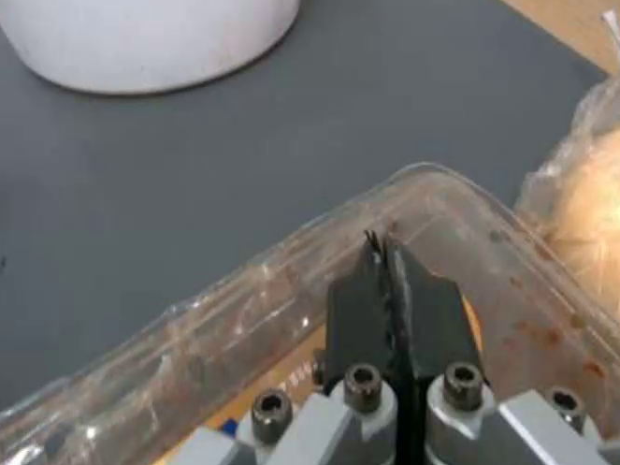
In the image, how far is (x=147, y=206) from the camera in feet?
0.704

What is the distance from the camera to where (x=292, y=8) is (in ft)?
0.984

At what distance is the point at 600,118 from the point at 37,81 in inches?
11.72

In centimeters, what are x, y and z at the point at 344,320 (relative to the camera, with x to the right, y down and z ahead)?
(0.9, 1.6, 11.0)

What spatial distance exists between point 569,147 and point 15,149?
26.2cm

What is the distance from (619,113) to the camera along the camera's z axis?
0.149 m

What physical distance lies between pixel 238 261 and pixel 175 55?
0.111m

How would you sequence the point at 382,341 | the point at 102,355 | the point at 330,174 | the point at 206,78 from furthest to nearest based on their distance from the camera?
the point at 206,78 > the point at 330,174 > the point at 102,355 > the point at 382,341

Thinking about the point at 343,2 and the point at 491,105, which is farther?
the point at 343,2

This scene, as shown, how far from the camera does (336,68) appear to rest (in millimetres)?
277

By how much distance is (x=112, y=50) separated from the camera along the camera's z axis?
247 mm

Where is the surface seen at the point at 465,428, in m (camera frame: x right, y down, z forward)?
(0.030, 0.029, 0.086)

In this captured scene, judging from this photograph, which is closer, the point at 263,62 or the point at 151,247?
the point at 151,247

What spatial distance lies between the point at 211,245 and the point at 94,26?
0.370ft

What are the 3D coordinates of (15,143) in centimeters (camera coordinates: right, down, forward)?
(-15.3, -3.4, 25.1)

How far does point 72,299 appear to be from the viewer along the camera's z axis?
0.185 m

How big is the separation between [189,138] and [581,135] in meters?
0.182

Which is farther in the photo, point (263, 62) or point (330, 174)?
point (263, 62)

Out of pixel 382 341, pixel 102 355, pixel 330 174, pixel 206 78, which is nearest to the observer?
pixel 382 341

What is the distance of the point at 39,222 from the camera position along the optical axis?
21.4 centimetres

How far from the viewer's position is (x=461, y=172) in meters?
0.214

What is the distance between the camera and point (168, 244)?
19.9cm

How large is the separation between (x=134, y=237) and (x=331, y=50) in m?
0.152
